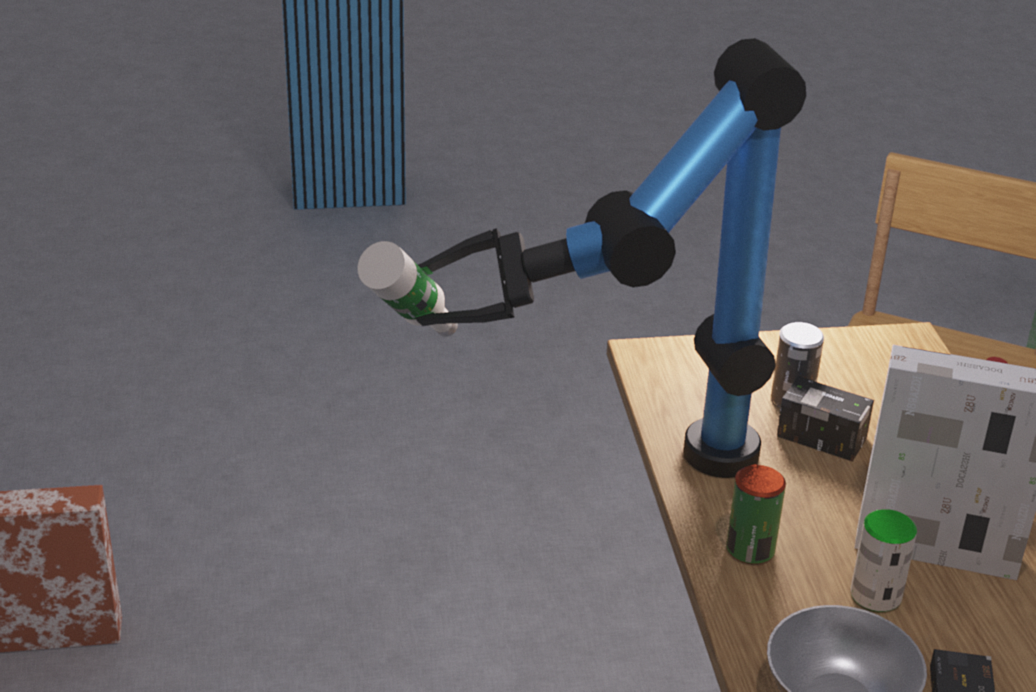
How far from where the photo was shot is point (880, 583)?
78.12 inches

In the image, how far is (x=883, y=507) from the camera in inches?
81.43

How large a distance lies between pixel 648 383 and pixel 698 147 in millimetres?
606

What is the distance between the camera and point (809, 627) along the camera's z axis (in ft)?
6.324

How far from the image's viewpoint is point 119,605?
3.271 metres

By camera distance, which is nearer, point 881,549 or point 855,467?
point 881,549

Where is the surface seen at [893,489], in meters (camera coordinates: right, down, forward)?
(0.489, 0.186, 2.048)

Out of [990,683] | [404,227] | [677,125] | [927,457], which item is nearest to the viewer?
[990,683]

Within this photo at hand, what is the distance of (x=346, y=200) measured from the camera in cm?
480.2

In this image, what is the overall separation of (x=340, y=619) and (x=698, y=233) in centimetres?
192.8

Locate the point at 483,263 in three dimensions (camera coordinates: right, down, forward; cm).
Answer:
(-10.0, -23.9, 456.5)

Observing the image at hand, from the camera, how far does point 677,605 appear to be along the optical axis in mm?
3391

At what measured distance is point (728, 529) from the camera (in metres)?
2.087

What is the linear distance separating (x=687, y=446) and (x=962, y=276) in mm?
2587

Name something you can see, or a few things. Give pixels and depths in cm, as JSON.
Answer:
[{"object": "box", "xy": [957, 459], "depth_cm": 199.7}]

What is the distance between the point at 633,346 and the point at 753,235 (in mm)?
510

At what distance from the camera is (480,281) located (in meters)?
4.481

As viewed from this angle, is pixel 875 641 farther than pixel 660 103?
No
